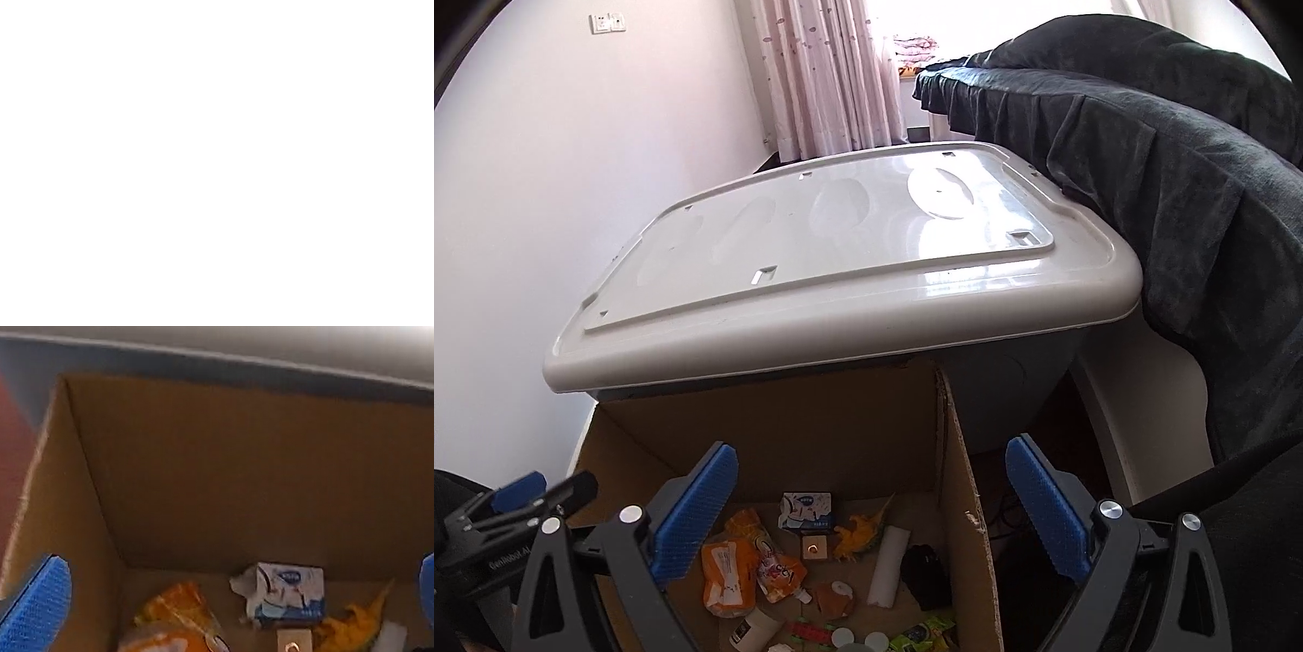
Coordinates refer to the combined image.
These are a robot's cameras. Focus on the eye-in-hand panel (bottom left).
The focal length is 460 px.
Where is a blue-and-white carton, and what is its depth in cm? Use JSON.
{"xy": [286, 591], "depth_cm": 42.6}
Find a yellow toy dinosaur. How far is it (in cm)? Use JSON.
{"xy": [354, 630], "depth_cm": 42.3}
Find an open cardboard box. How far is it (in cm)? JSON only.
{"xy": [318, 471], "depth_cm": 28.8}
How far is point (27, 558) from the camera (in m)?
0.178
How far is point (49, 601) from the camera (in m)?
0.099
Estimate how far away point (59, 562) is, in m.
0.108
